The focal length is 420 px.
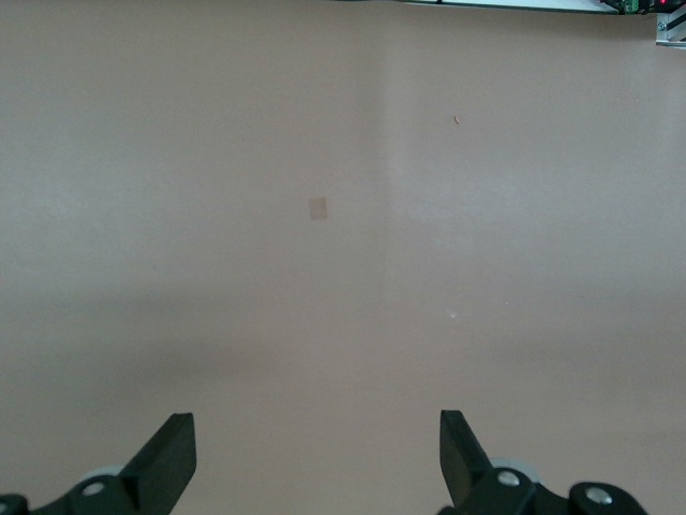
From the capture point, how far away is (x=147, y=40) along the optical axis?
0.540 m

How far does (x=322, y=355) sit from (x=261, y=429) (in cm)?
13.8

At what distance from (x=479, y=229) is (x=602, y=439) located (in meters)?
0.381

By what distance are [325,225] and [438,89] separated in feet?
0.810

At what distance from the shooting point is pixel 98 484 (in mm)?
103

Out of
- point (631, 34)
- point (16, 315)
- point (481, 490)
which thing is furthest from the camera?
point (631, 34)

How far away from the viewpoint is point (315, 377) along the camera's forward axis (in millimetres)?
591

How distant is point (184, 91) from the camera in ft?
1.801

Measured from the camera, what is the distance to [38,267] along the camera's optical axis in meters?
0.550

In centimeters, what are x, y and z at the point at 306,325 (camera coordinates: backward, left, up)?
(-58.4, 5.7, -8.9)

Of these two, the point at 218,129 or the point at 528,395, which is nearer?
the point at 218,129

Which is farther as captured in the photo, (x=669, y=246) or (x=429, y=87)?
(x=669, y=246)

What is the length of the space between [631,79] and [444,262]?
38.1cm

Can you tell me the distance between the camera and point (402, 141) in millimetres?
577

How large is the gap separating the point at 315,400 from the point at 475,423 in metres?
0.240

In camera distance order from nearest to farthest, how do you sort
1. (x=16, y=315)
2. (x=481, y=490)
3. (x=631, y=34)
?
(x=481, y=490) → (x=16, y=315) → (x=631, y=34)

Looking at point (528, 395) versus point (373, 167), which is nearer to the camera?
point (373, 167)

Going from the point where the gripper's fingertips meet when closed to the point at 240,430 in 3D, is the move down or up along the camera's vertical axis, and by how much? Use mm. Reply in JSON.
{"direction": "down", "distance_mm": 177}

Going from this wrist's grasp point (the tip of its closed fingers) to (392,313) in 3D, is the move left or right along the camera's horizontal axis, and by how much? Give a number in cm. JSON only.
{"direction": "right", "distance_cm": 7.7}

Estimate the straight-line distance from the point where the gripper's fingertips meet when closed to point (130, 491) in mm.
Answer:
72

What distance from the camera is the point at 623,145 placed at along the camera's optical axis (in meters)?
0.603

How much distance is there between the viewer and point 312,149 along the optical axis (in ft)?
1.863

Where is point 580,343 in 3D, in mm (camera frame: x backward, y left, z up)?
(-619, -351, -123)

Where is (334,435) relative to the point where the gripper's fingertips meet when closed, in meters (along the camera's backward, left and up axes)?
(-0.435, 0.006, -0.188)

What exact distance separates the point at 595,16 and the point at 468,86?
0.690ft

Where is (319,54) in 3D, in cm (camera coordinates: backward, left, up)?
(-55.9, 3.6, 28.1)

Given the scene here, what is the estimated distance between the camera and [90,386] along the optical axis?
0.566m
